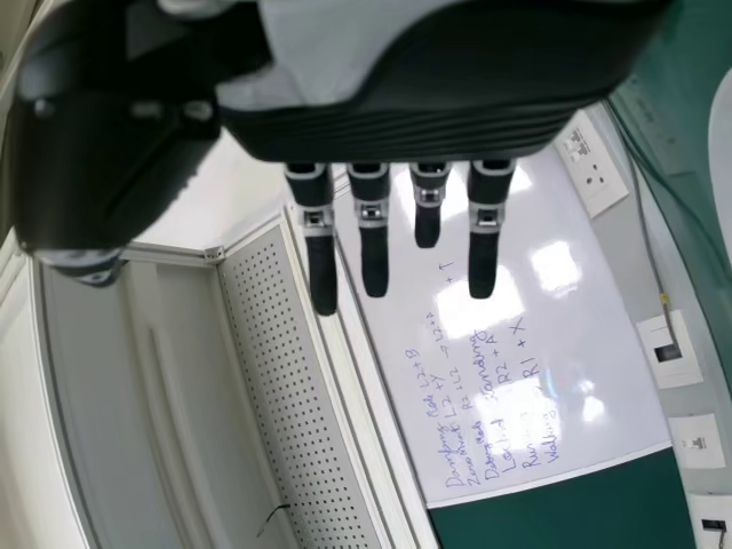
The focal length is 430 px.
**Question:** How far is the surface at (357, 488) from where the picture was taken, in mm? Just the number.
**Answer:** 693

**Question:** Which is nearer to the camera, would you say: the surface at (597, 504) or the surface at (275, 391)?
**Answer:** surface at (597, 504)

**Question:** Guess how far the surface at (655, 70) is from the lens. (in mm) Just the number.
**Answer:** 436

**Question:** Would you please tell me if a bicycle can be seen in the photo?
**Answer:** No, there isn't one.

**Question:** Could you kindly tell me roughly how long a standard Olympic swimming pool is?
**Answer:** 50 metres

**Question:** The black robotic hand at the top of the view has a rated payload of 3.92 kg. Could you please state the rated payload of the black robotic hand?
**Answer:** The rated payload of the black robotic hand is 3.92 kg.

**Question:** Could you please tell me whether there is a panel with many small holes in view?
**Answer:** Yes, there is.

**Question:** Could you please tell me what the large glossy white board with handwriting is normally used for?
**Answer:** Writing and erasing notes

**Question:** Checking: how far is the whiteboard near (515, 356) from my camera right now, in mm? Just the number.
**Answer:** 618

